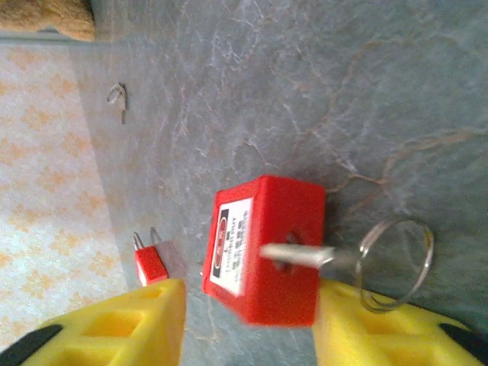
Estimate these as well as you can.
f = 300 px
<question>To crop the brown plush teddy bear at (20, 15) out of this picture while leaving the red padlock at (267, 210) in, which edge, left or right, should the crop come from? Answer in JSON.</question>
<answer>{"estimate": "left"}</answer>
<question>A helper must lay a rope straight from the camera to one object. Which requires the shortest rope, the red padlock at (267, 210) or the brown plush teddy bear at (20, 15)? Answer in JSON.</question>
<answer>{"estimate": "the red padlock"}</answer>
<question>If a scanner moves across this frame left to right, which of the brown plush teddy bear at (20, 15) or the red padlock at (267, 210) gets scanned earlier? Answer in JSON.</question>
<answer>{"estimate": "the brown plush teddy bear"}</answer>
